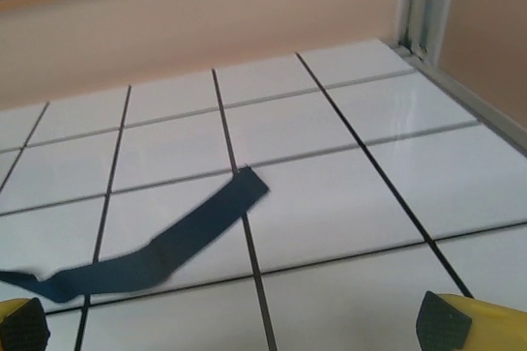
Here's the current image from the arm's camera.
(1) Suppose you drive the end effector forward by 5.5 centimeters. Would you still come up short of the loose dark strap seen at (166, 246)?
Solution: yes
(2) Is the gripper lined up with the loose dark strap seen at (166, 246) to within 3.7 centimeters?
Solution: no
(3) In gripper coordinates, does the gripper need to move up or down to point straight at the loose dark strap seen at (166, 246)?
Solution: down
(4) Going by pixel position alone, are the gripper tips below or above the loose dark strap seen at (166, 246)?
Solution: below
